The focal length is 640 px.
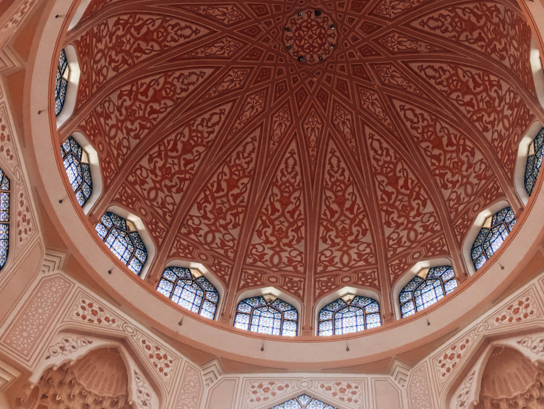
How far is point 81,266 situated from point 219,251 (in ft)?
11.1

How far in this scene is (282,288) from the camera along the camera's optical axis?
492 inches

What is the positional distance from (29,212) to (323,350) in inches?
200

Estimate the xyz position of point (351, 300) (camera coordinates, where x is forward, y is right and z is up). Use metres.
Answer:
(12.25, 1.52, -1.83)

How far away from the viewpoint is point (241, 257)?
41.8 feet

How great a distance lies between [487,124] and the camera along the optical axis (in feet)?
39.1

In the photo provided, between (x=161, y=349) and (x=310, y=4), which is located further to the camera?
(x=310, y=4)

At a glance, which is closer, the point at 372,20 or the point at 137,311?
the point at 137,311

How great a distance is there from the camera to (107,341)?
9.60 meters

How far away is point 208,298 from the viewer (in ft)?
39.4

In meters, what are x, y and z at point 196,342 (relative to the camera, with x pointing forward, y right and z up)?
(10.46, -1.22, -2.21)

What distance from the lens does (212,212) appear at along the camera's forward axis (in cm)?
1307

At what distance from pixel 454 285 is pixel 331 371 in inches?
107

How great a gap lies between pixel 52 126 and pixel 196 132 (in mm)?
4382

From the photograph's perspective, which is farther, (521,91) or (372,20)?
(372,20)

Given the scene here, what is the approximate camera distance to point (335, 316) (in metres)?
12.0

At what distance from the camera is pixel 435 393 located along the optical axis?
9384mm

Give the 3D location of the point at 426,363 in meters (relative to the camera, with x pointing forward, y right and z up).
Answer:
(9.94, 2.39, -2.46)

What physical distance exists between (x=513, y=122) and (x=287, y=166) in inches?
185

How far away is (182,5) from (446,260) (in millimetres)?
6997

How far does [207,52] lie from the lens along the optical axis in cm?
1335
